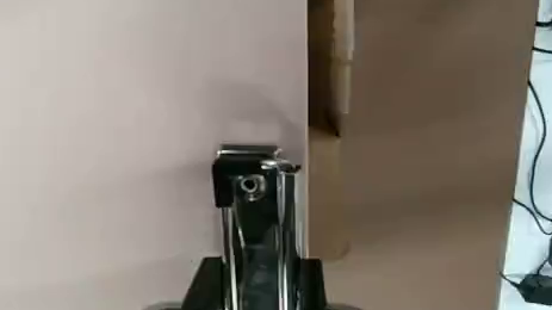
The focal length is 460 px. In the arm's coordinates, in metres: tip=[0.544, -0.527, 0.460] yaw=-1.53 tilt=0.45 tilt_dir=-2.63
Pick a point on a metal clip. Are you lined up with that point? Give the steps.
Metal clip: pixel (253, 188)
Spot straight below the gripper: (263, 283)
Error right in the picture ≈ 0.000 m
Error up in the picture ≈ 0.029 m
Picture right, in the arm's axes = (cos(yaw), sin(yaw)) = (cos(-1.53), sin(-1.53)) = (0.041, -0.999)
Picture up, in the arm's axes = (-sin(yaw), cos(yaw)) = (0.999, 0.041)
Move = error right · picture right + error up · picture up = 0.000 · (0.041, -0.999) + 0.029 · (0.999, 0.041) = (0.029, 0.001) m
Target = tip + move = (0.544, -0.527) + (0.029, 0.001) = (0.573, -0.526) m
Length of the move = √(0.029² + 0.001²) = 0.029 m
Lined up (within 0.02 m)? 0.029 ≥ 0.02, so no
